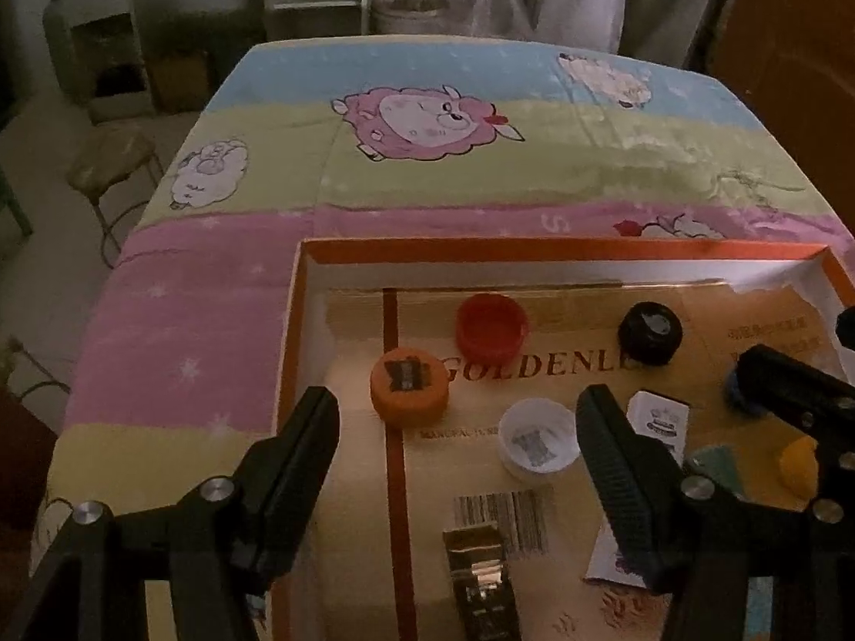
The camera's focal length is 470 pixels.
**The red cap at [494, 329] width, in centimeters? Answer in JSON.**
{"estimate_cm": 3.0}

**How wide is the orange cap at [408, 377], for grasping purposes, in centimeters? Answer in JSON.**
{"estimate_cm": 2.8}

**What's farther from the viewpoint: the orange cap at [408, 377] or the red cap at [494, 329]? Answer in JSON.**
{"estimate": "red cap"}

